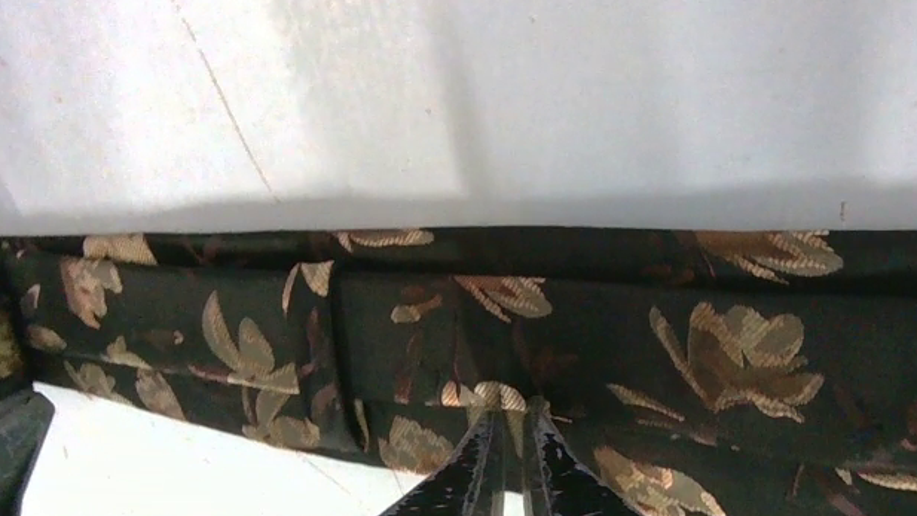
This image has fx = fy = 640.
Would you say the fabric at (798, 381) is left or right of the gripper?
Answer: Right.
